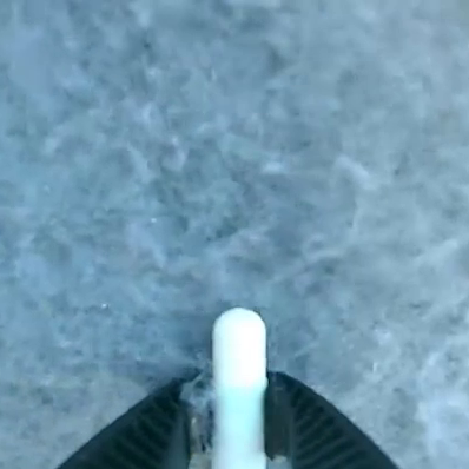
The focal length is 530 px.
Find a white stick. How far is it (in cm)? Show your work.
Location: (240, 352)
Endpoints: (213, 437), (263, 437)
Size in pixels = 263 - 213 = 50 px
True size ≈ 1.2 cm
Distance = focal length * true size / size in pixels = 530 * 1.2 / 50 = 12.7 cm
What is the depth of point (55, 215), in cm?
12.4
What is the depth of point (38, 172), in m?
0.122
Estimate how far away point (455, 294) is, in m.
0.132
